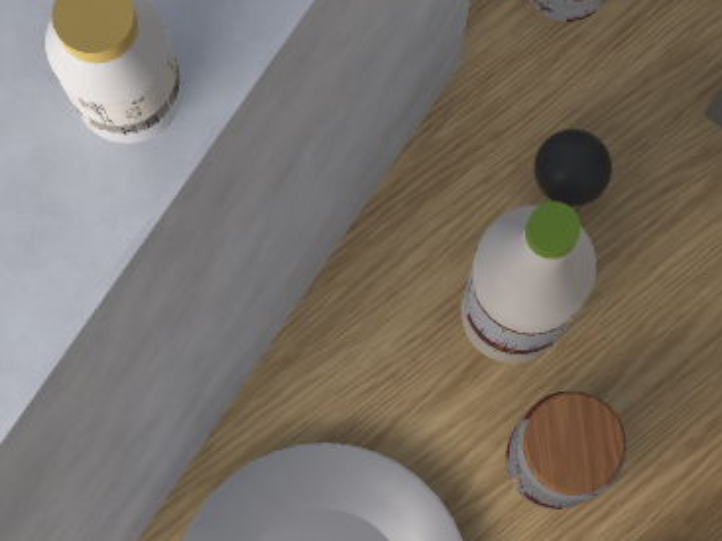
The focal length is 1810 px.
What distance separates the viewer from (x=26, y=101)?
2.526ft

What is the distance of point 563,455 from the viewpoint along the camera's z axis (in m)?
1.155

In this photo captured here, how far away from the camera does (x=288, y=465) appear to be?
1270 millimetres

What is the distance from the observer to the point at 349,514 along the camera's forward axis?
1280 mm

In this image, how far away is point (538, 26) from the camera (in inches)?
53.05

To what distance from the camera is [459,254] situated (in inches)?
51.83

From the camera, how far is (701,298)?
4.297ft

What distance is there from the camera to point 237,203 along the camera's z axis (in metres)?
0.890

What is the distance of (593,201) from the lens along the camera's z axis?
132.3 cm
